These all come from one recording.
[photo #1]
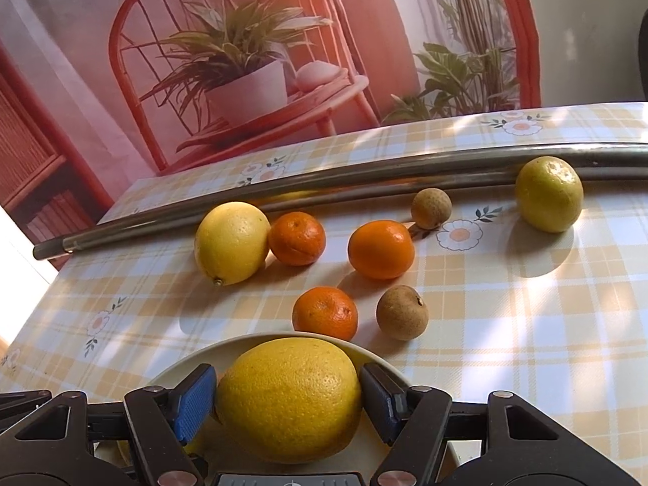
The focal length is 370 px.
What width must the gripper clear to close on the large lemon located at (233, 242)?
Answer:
Around 2.0 inches across.
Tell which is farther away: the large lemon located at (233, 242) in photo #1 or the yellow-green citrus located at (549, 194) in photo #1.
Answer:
The large lemon, by depth.
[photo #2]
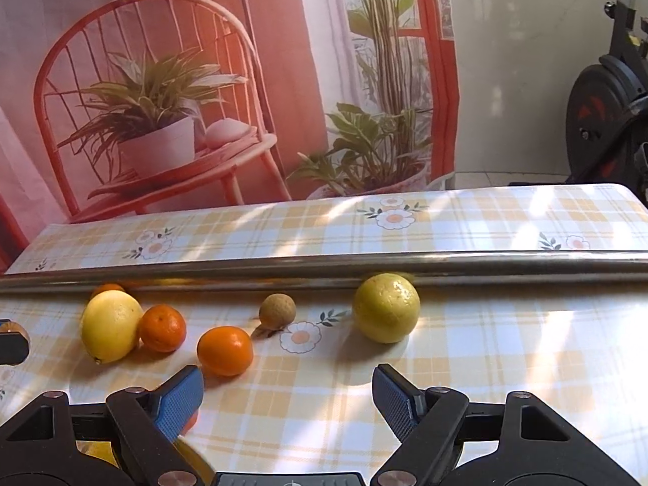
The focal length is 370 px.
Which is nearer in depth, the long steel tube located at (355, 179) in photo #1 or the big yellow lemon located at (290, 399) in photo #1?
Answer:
The big yellow lemon sits closer.
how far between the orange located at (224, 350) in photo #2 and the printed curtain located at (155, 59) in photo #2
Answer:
Roughly 20.7 inches in a straight line.
